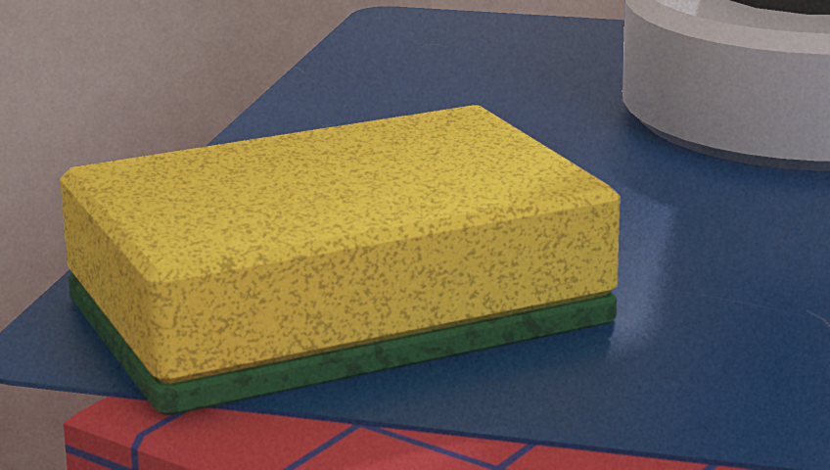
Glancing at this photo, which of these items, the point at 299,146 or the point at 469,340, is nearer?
the point at 469,340

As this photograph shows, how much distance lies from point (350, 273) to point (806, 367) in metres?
0.090

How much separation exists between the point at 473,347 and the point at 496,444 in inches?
1.40

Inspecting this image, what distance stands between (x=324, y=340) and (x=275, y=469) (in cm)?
3.4

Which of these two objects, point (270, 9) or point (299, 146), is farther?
point (270, 9)

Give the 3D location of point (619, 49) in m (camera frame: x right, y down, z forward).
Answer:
(0.061, -0.055, 0.579)

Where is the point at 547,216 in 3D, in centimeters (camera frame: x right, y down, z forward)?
(2.6, -0.4, 37.9)

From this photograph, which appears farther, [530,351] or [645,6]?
[645,6]

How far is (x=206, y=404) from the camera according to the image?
361mm

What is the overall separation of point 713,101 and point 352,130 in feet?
0.348

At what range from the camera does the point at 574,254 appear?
1.263 feet

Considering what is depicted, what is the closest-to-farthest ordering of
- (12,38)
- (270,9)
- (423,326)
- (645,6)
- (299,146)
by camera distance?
(423,326), (299,146), (645,6), (12,38), (270,9)

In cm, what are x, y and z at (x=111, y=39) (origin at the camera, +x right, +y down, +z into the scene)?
(-10.8, -6.9, 68.8)

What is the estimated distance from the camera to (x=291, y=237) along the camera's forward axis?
363mm

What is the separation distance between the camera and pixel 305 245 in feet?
1.182

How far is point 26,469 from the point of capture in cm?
69.9

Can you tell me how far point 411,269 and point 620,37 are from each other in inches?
9.41

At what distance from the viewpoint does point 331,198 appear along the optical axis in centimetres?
38.2

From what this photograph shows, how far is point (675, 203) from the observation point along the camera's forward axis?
459 millimetres

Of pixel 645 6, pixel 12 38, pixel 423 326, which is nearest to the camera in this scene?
pixel 423 326

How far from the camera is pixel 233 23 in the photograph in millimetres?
742

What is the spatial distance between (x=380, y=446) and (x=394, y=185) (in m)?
0.061

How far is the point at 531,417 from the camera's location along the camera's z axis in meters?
0.357
